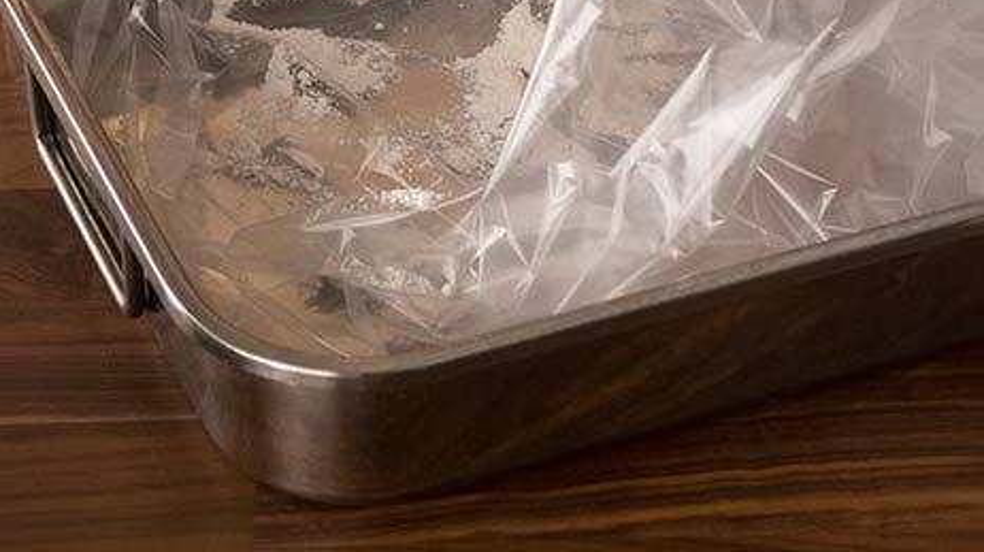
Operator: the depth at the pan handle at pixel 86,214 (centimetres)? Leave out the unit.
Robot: 99.4
